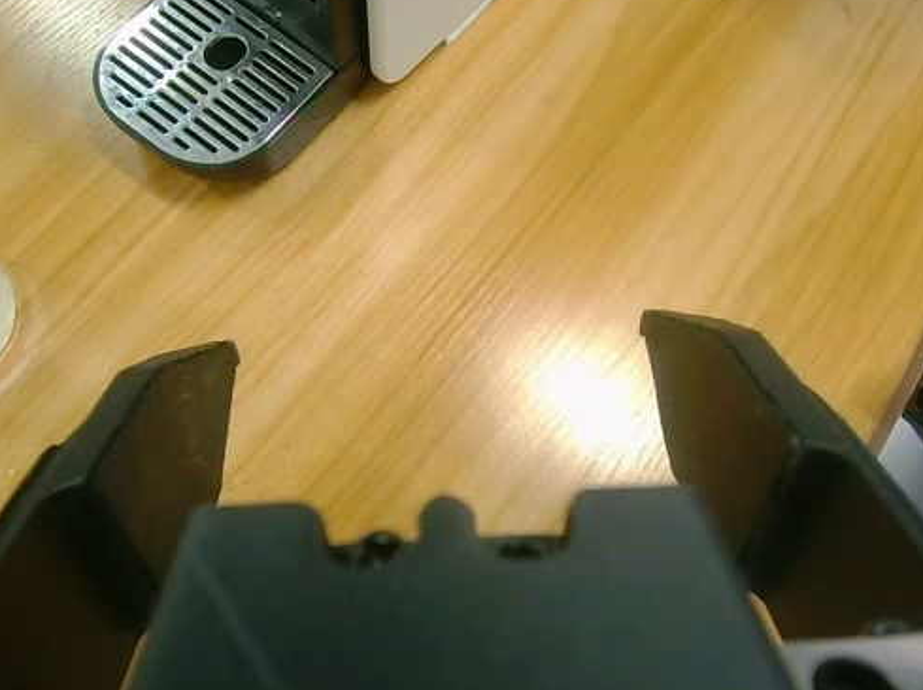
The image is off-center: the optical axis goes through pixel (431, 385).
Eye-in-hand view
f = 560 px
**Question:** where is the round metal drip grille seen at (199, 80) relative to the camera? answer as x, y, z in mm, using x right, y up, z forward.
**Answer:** (-97, 127, 233)

